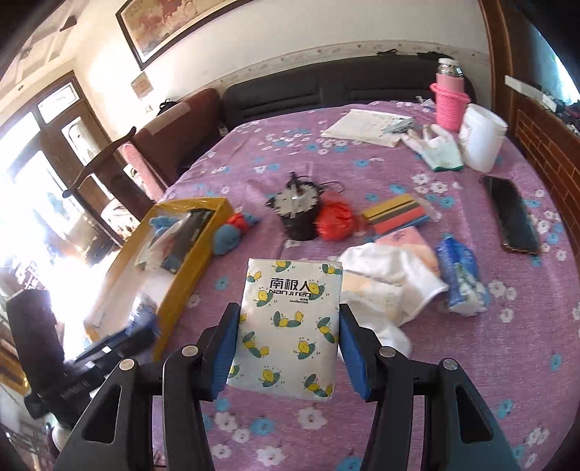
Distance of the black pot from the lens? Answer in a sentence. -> Looking through the camera, the black pot is about 10.4 in away.
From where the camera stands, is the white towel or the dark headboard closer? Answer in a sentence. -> In the depth comparison of the white towel and the dark headboard, the closer one is the white towel.
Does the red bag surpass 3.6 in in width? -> No.
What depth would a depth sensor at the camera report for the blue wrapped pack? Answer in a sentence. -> The range from the camera to the blue wrapped pack is 6.2 in.
